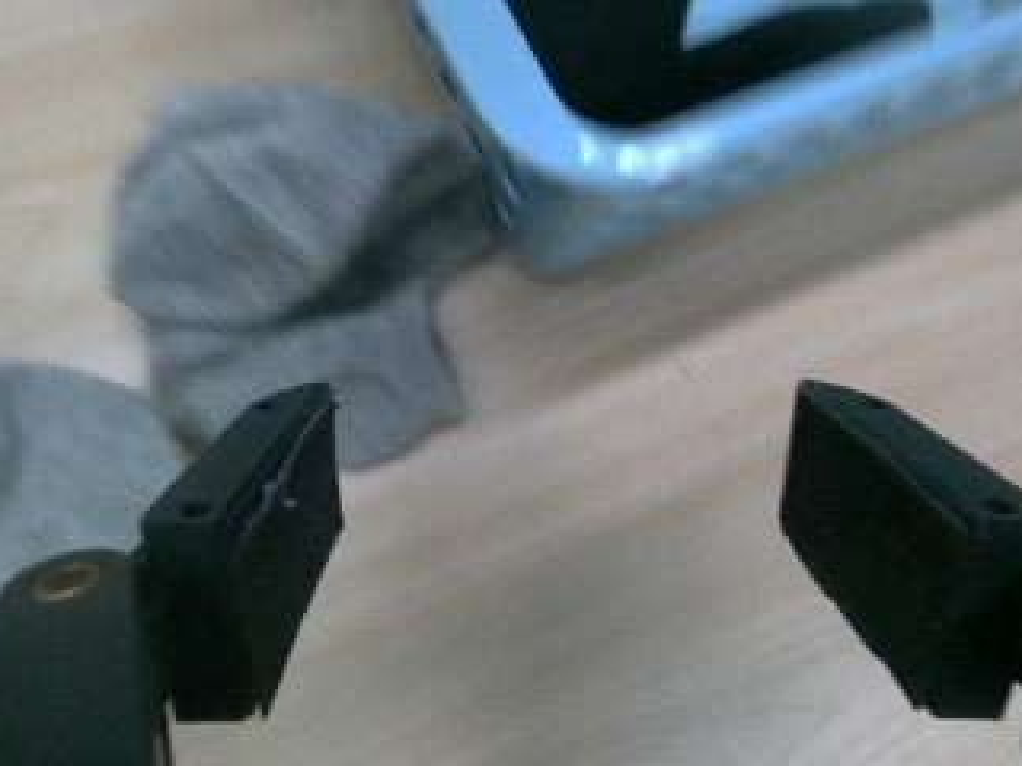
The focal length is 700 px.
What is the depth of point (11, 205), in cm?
16.2
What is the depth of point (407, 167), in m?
0.133
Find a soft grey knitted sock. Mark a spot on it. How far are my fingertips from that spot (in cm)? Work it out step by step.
Where the fingertips would meet: at (554, 429), depth ≈ 11.4 cm
Soft grey knitted sock: at (298, 221), depth ≈ 13.5 cm
Ahead = object depth - fingertip depth = 13.5 - 11.4 = 2.1 cm
Right of the fingertips ≈ -4.8 cm
Down from the fingertips ≈ -3.9 cm
Total distance = sqrt(ahead^2 + right^2 + down^2) = sqrt(2.1^2 + (-4.8)^2 + (-3.9)^2) = 6.5 cm
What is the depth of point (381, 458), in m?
0.162
